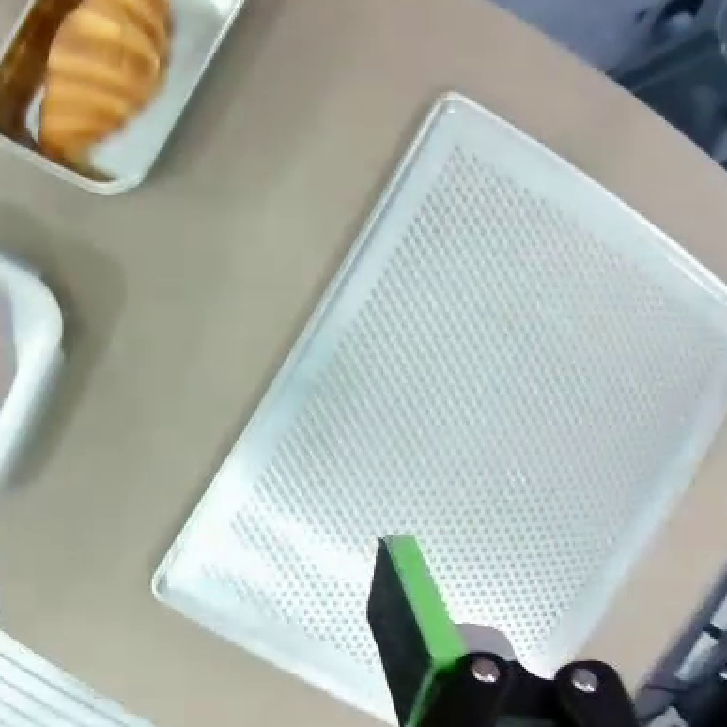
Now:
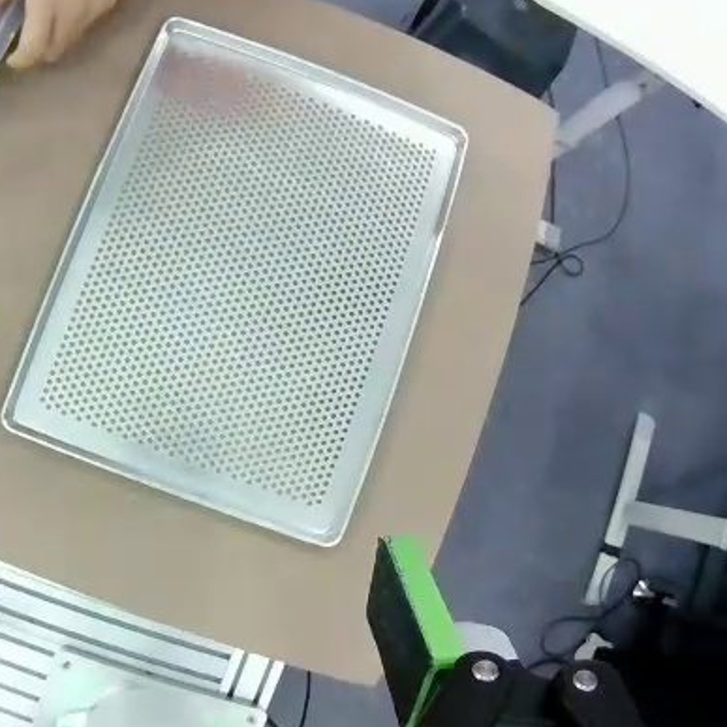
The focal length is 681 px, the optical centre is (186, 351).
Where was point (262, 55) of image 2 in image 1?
[557, 166]
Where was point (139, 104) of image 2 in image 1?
[389, 210]
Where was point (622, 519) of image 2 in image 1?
out of view
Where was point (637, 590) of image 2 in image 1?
[724, 673]
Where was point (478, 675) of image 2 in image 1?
on the gripper
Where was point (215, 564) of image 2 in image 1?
out of view
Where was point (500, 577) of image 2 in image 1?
hidden
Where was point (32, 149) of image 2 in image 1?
[236, 249]
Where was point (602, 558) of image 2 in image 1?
[705, 637]
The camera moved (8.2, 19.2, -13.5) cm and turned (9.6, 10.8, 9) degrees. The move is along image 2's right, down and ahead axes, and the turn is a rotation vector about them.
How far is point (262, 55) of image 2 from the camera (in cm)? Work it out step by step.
In image 1: (557, 166)
Lens distortion: too large to triangulate
Estimated depth ≈ 59.3 cm
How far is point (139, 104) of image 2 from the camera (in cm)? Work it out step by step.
In image 1: (389, 210)
Lens distortion: too large to triangulate
Estimated depth ≈ 59.0 cm
